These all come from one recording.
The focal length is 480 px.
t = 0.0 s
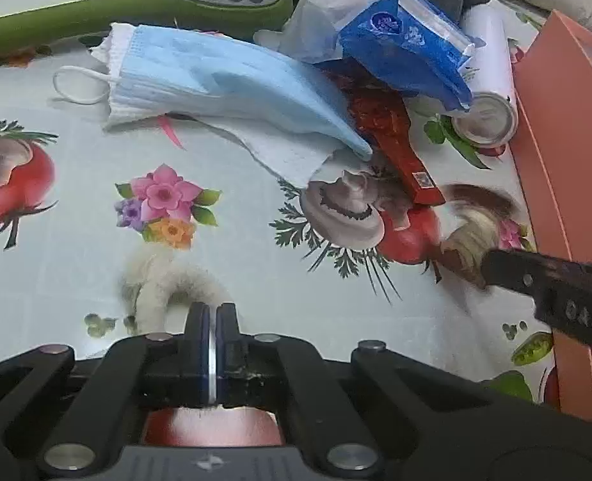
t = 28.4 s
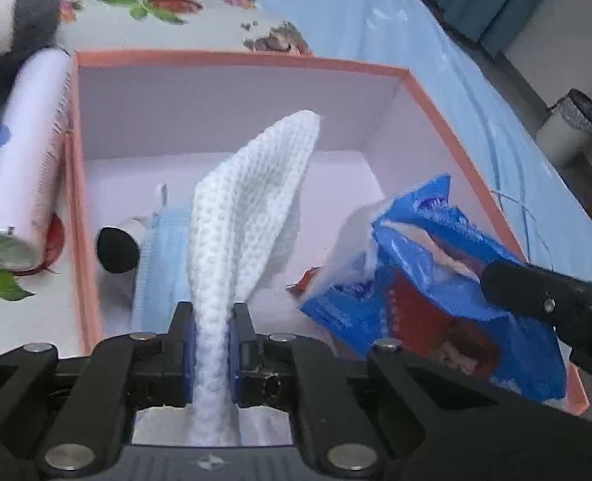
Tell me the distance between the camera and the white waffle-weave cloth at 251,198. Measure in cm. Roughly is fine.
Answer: Its depth is about 18 centimeters.
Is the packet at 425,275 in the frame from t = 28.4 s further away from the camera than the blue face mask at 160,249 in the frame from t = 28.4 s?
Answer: No.
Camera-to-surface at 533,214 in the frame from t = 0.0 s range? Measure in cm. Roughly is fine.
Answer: Somewhere near 37 centimeters.
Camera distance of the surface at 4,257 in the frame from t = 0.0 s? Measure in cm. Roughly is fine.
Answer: That's 21 centimeters.
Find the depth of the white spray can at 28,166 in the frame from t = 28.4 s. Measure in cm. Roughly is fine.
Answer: The depth is 30 centimeters.
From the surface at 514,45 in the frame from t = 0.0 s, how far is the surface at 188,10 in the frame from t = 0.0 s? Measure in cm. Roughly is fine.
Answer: About 43 centimeters, straight-line.
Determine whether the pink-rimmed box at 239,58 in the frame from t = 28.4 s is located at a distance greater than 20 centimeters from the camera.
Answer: Yes.
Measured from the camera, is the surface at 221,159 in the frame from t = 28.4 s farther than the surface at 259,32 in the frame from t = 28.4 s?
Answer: No.
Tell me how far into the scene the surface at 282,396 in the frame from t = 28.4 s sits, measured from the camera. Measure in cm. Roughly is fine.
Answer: Roughly 10 centimeters from the viewpoint.
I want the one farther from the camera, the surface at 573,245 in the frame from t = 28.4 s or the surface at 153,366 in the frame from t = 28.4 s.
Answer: Looks like the surface at 573,245 in the frame from t = 28.4 s.
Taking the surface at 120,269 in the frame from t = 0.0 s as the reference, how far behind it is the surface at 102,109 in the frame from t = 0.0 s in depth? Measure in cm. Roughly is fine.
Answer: The gap is 5 centimeters.
